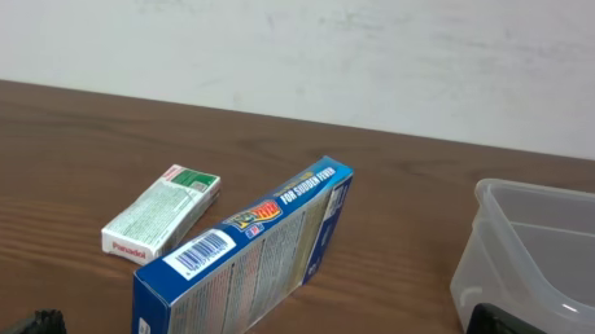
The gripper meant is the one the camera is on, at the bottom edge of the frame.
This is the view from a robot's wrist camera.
Q: Could you work out how far sideways the hand must move to line up with the container at (563, 262) in centimeters? Reply in plain English.
A: To be in line with the container at (563, 262), the fingertips should slide 24.8 cm to the right.
Q: what sideways move puts the gripper in line with the blue carton at (206, 290) in centimeters? Reply in plain English.
A: The off-center distance of the blue carton at (206, 290) from the gripper centerline is 2.4 cm to the left.
